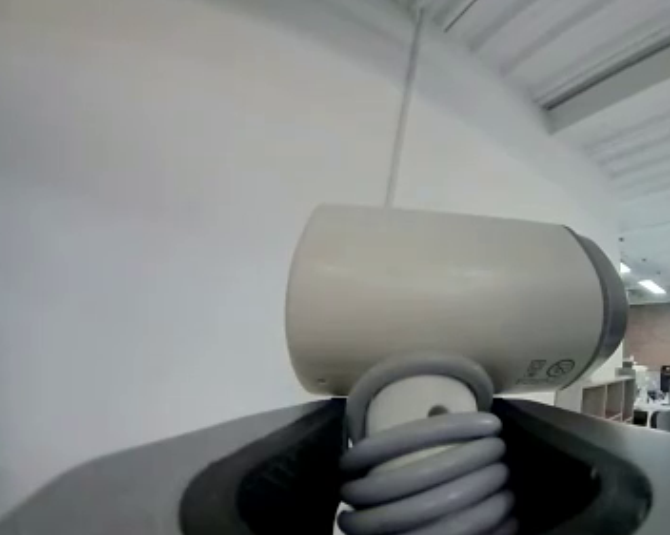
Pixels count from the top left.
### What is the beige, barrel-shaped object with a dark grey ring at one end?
A hair dryer

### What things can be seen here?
A hair dryer with a coiled grey cord, a white wall, a ceiling, lights, shelves and part of a gripper are in view.

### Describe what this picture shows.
A gripper is around the handle of a pale hair dryer with its cord wrapped around it, in front of a white wall, with part of a room visible off to the right.

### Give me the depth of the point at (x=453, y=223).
About 3.9 inches.

